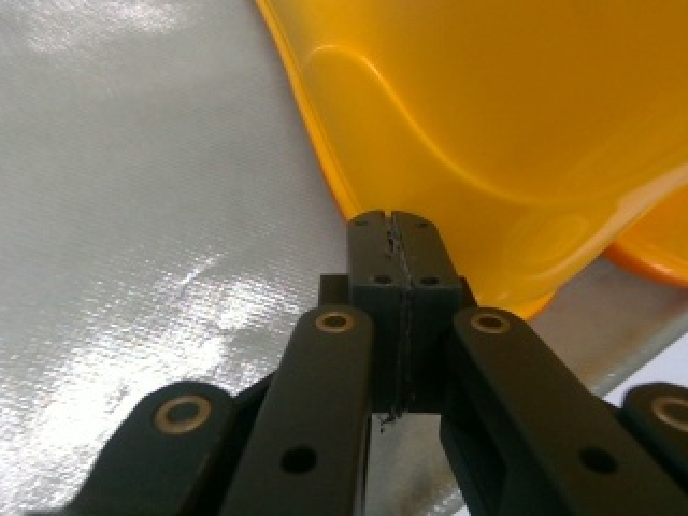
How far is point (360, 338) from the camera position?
75 millimetres

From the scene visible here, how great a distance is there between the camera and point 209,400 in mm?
64

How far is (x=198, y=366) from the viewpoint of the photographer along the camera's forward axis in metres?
0.198

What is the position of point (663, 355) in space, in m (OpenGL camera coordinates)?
(0.246, -0.076, -0.351)

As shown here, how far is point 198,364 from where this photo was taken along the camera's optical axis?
19.9 cm

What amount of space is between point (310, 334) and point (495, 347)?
0.030 m

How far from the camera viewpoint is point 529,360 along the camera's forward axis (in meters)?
0.069

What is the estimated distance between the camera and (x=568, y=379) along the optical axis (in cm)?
6.4

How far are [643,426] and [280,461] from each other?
0.149ft

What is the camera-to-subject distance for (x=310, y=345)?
74 millimetres

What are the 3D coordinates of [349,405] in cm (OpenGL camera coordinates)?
(0.1, -1.9, -6.1)

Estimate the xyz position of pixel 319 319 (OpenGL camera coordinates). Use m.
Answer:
(-0.004, -0.011, -0.081)

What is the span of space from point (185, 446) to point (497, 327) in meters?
0.053

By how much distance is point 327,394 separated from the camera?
0.063 m

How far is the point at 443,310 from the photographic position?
8.8cm

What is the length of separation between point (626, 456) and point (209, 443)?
4.8cm
